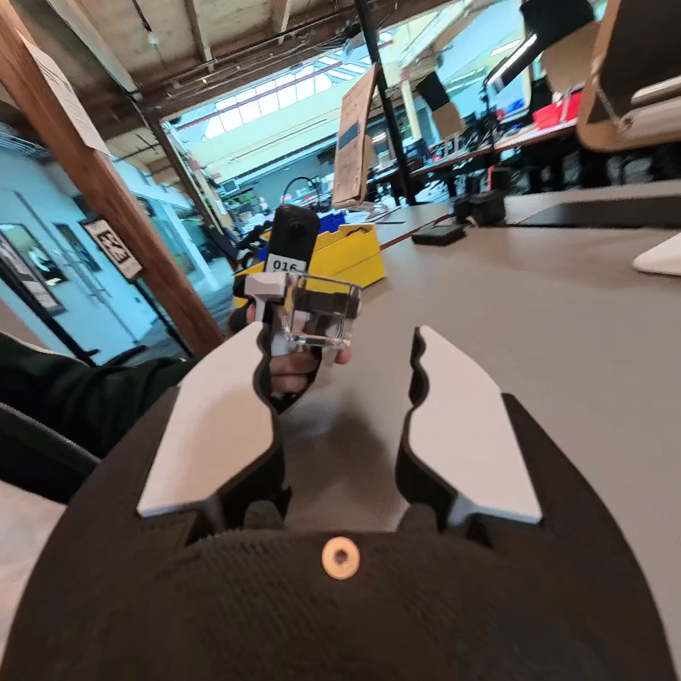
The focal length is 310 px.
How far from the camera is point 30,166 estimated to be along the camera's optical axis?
424.0 centimetres

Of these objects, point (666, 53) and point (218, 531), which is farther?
point (666, 53)

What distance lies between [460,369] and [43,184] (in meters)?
6.257

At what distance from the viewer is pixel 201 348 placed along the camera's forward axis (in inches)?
76.31

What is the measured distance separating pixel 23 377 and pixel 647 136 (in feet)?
1.979

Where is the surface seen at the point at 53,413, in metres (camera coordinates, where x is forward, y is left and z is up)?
(0.317, 0.290, -0.074)

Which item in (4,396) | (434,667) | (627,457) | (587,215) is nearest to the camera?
(434,667)

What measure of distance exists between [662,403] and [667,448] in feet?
0.119

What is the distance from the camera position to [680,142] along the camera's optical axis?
1.296 meters

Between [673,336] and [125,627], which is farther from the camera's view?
[673,336]

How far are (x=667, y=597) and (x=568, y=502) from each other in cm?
12.8

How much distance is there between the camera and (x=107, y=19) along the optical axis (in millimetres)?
3518

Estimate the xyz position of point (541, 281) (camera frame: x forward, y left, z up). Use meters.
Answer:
(0.373, -0.243, 0.070)

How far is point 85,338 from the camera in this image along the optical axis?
3721 mm

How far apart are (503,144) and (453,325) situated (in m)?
2.239

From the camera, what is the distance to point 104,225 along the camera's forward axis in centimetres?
148.4

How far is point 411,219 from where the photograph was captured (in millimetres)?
990

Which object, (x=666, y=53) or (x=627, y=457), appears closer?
(x=627, y=457)

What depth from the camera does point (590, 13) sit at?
1306 mm

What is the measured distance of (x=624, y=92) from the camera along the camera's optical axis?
266mm

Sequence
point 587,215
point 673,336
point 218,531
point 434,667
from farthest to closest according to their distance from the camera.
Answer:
point 587,215 > point 673,336 > point 218,531 > point 434,667

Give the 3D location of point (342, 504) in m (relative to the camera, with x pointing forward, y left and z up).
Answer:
(0.220, -0.002, -0.117)

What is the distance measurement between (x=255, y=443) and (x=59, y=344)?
437.9cm
